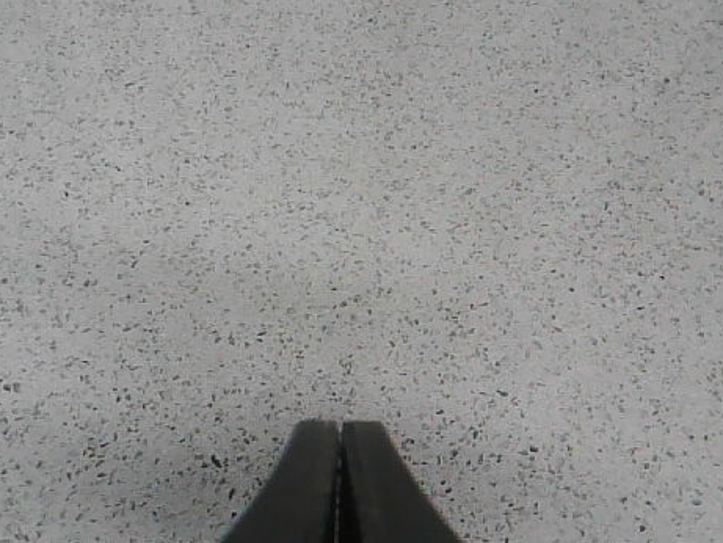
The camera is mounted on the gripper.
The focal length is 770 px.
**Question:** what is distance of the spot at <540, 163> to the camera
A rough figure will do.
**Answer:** 37 cm

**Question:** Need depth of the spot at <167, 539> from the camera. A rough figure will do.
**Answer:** 27 cm

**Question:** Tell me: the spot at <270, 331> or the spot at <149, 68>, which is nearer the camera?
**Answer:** the spot at <270, 331>

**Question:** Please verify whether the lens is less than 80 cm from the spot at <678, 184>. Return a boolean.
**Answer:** true

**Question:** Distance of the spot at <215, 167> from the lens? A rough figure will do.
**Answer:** 36 cm

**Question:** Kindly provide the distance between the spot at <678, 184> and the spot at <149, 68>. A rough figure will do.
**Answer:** 26 cm

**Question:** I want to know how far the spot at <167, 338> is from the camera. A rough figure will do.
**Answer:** 31 cm

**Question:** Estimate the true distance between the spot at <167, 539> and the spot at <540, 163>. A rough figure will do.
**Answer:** 24 cm

